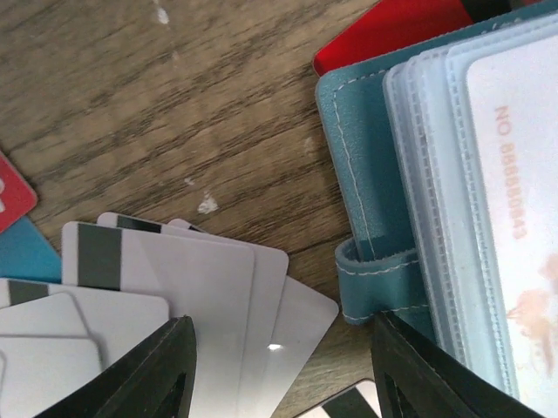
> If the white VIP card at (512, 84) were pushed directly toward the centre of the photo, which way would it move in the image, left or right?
left
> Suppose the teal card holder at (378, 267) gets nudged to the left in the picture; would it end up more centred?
yes
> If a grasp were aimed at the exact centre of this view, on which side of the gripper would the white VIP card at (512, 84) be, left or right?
right
